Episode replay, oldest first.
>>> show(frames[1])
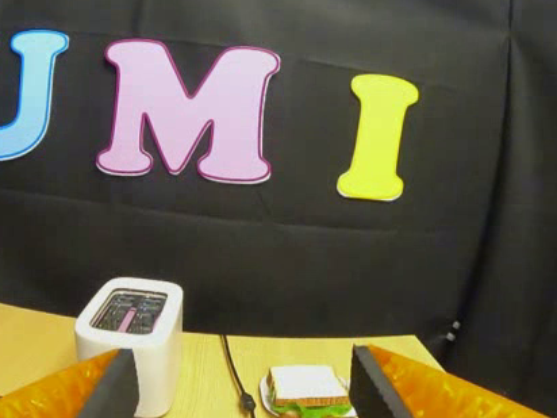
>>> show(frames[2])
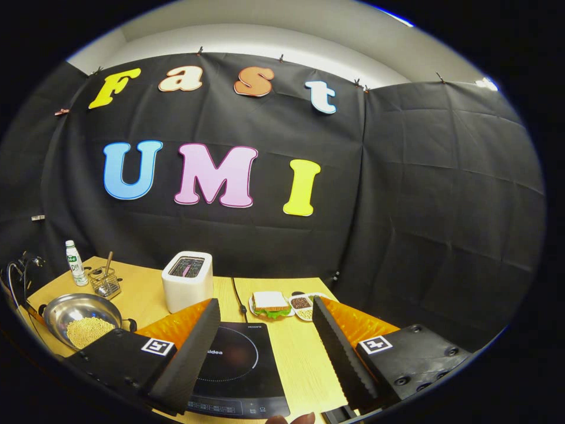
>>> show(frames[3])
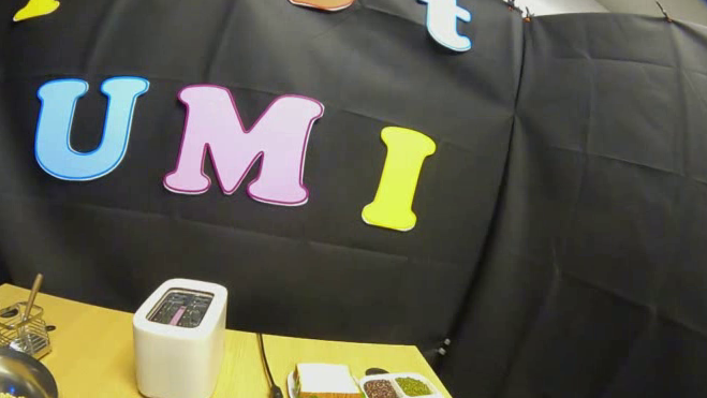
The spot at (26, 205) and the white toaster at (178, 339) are 70 cm apart.
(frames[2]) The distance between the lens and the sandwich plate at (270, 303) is 52 cm.
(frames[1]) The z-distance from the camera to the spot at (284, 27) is 89 cm.
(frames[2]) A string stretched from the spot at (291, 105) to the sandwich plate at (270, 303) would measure 108 cm.
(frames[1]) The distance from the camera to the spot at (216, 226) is 94 cm.
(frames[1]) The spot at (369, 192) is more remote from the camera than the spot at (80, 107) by 15 cm.
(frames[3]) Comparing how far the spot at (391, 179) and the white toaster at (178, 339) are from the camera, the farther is the spot at (391, 179).
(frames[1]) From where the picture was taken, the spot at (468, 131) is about 101 cm away.
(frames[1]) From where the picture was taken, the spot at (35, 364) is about 62 cm away.
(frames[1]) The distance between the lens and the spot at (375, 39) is 93 cm.
